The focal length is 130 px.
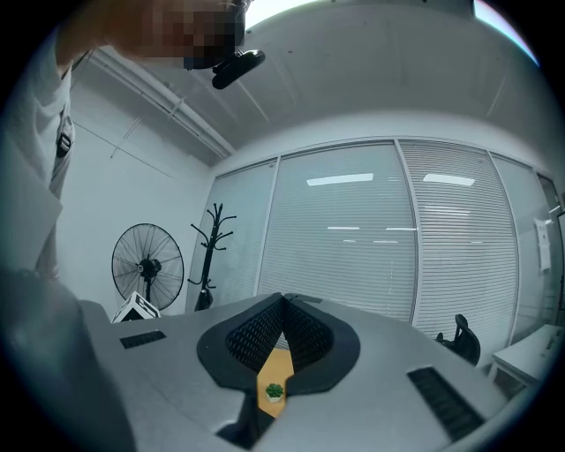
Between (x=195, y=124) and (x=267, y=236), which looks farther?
(x=195, y=124)

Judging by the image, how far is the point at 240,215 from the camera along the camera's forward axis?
1.278 metres

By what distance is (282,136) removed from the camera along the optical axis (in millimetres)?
1380

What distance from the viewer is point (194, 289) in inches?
49.29

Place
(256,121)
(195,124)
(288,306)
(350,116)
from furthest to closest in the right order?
(256,121) > (195,124) > (350,116) > (288,306)

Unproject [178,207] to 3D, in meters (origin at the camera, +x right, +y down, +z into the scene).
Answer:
(-1.301, -0.207, 1.403)

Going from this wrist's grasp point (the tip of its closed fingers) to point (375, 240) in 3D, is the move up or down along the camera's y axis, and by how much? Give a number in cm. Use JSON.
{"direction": "down", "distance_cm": 4.4}

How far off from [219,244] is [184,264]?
0.594 meters

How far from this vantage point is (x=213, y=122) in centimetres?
172.9

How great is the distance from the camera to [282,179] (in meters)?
1.193

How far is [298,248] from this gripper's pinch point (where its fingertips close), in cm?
83.4

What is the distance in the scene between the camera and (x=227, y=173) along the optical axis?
1627 mm

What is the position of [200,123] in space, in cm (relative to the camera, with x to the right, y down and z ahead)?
(-103.6, -127.3, 127.2)

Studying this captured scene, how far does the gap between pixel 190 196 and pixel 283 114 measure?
5.620ft

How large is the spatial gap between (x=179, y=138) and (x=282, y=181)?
1.707 meters

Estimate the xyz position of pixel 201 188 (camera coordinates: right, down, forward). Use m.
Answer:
(-1.177, -0.520, 1.712)

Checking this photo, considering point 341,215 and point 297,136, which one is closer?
point 341,215

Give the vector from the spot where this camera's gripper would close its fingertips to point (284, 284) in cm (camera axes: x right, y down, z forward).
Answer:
(1.6, 36.9, 78.0)

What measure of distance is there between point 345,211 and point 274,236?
0.561 m

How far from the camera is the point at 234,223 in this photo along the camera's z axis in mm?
1286

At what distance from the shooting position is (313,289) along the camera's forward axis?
31.32 inches

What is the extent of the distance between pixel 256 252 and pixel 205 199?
4.032ft

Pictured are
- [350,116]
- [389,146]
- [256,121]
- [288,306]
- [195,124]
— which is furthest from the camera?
[256,121]

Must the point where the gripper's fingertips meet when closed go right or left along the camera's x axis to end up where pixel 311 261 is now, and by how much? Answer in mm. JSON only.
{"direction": "right", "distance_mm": 191}

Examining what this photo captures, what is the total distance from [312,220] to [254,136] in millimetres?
1541

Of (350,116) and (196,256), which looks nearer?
(350,116)

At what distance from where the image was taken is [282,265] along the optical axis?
36.90 inches
